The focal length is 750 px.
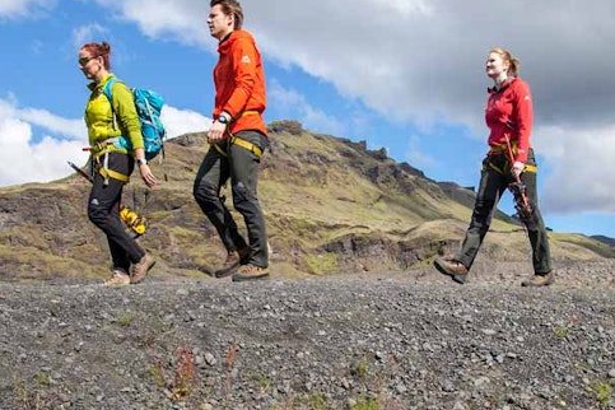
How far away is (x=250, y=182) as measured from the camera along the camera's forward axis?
10233mm

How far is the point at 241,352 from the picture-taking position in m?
8.12

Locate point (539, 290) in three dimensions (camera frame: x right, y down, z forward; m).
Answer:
(3.46, 1.27, 10.74)

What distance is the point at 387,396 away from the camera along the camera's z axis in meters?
7.69

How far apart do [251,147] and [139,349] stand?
11.1ft

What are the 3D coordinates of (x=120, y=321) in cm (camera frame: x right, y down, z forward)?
(-200, 130, 842)

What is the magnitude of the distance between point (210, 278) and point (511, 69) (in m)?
5.56

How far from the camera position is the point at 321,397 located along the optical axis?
760cm

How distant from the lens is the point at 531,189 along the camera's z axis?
11069mm

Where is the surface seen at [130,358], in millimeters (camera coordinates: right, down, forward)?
(-1796, 1611, 7917)

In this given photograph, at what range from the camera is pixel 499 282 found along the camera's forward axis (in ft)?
47.2

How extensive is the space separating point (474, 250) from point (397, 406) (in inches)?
176

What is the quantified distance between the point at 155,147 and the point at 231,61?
164cm

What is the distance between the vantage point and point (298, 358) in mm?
8102

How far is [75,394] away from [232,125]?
4.27 meters

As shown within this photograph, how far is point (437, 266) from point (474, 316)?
93.3 inches

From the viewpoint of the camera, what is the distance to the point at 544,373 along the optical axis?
8.23 meters

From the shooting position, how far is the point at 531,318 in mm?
9266
